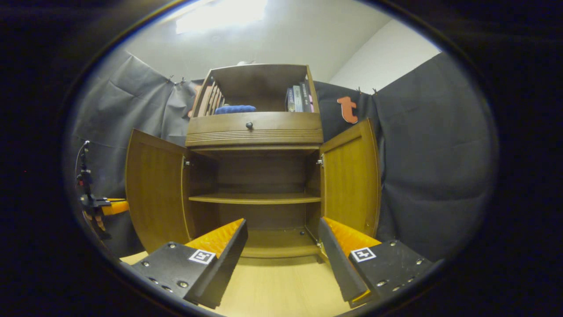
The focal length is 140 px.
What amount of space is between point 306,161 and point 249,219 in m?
0.567

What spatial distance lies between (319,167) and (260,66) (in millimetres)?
734

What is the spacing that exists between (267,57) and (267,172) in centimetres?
215.9

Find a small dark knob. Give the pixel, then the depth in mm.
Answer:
(249, 125), 490 mm

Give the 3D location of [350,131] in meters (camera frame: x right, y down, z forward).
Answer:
(0.168, -0.083, 0.308)

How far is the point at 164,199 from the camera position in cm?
34.2

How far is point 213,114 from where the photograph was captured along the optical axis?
73.6 cm

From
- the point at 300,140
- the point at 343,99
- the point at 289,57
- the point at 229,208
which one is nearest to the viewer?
the point at 300,140

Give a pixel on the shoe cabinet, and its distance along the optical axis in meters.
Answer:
(255,176), 0.864 meters

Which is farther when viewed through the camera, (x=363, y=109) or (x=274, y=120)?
(x=363, y=109)

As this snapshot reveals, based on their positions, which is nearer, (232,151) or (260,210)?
(232,151)

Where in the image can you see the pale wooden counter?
(281, 286)

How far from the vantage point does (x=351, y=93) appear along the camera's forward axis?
1.092m

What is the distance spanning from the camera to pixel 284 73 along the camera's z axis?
71.7 cm

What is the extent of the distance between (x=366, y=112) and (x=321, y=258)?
4.297 feet

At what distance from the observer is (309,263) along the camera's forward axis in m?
0.484

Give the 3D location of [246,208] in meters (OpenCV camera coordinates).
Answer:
(-0.233, 0.344, 0.863)

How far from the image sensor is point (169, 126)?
74.7 cm

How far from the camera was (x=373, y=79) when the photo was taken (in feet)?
3.855

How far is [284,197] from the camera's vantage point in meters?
0.604
